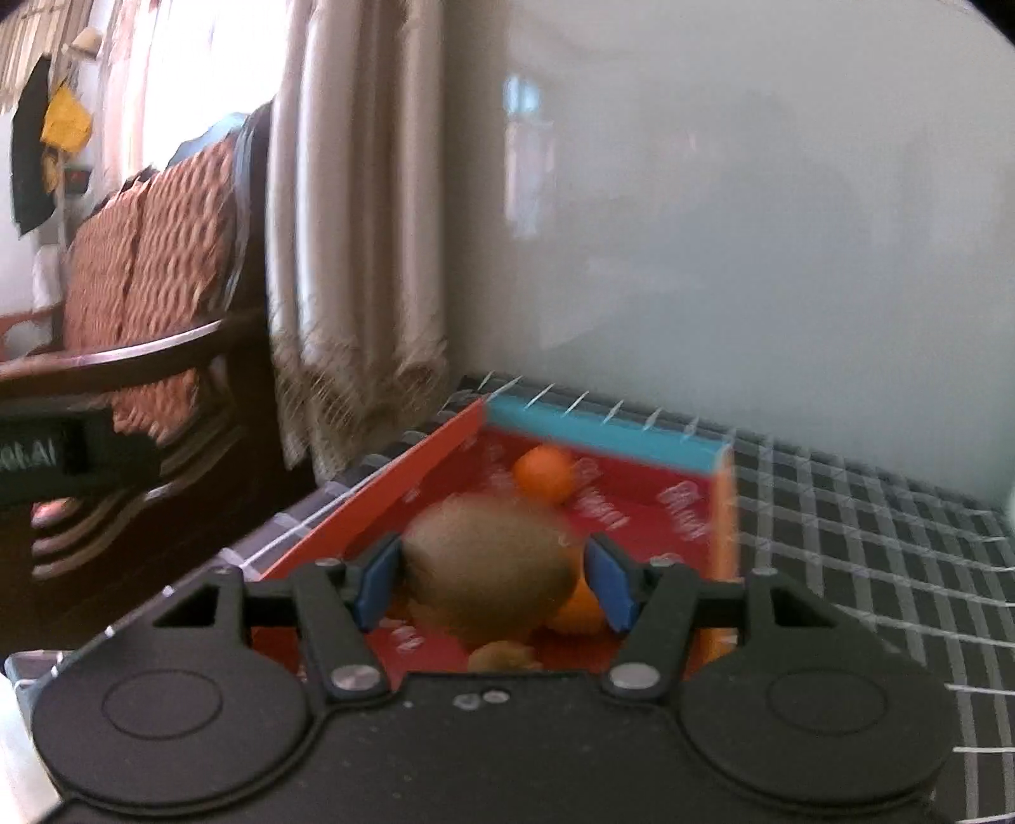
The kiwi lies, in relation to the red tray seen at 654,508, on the left side of it in the image.
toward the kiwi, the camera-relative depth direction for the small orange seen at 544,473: closer
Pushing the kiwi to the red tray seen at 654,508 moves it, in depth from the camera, farther
